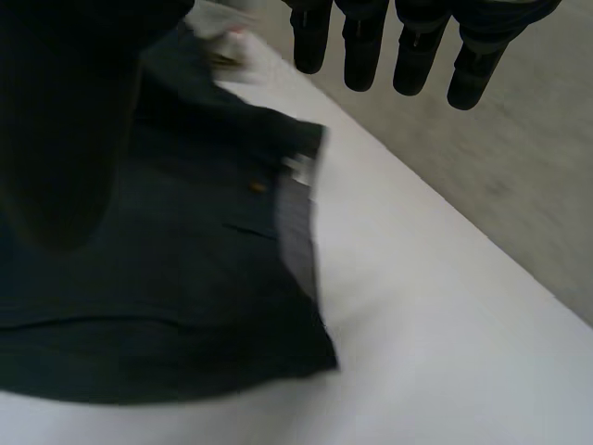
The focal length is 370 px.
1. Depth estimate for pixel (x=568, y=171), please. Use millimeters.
524 millimeters
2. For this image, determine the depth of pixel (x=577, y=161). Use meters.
0.51 meters
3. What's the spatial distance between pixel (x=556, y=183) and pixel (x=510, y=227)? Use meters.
0.09 meters
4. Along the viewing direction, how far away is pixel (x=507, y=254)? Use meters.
0.60 meters
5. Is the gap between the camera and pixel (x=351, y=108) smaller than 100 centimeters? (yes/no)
yes
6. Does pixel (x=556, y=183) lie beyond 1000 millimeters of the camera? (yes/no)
no
